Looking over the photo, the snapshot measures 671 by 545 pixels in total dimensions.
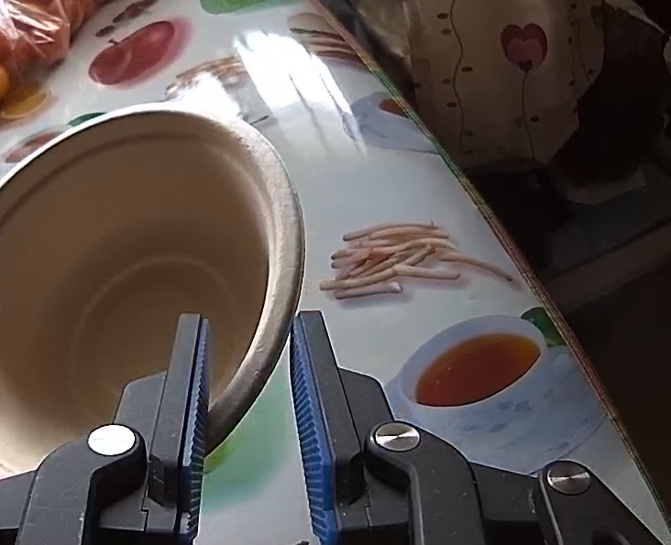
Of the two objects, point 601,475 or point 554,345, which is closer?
point 601,475

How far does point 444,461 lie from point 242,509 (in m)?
0.140

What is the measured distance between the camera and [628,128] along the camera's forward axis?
0.561 meters

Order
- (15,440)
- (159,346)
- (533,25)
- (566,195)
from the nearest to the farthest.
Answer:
(15,440) < (159,346) < (533,25) < (566,195)

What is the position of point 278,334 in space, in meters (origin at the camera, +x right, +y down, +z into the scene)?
(-0.012, 0.013, 0.120)

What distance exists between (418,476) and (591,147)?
0.593 m

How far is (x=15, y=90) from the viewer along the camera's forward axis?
424 millimetres

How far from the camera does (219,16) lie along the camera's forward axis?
1.328 feet

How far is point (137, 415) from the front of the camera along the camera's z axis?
0.291 ft

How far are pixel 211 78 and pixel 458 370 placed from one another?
260mm

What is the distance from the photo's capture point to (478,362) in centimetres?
21.1

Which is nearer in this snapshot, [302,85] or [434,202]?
[434,202]

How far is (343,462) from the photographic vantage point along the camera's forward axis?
0.081 m

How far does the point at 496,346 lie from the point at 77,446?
0.560 feet

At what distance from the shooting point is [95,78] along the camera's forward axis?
40.7 centimetres

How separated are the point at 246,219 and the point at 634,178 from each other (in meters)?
0.621

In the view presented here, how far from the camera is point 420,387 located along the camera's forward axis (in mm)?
211

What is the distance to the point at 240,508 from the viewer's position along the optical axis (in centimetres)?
19.7

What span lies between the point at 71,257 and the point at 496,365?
16.3 cm

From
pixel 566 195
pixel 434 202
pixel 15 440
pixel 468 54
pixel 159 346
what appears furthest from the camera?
pixel 566 195

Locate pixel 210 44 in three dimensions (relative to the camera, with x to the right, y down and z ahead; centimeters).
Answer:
(-9.0, -16.8, 38.5)

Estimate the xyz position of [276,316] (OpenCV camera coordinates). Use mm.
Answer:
(-13, 10, 121)

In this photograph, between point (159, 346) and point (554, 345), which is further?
point (554, 345)
